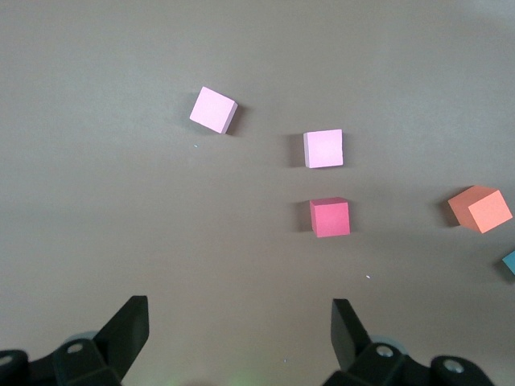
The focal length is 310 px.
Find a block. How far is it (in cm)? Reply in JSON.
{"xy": [213, 112], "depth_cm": 53.2}
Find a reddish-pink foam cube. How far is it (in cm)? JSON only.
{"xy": [330, 212], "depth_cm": 56.0}
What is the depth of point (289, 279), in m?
0.647
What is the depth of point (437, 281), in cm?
64.1
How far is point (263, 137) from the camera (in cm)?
59.9
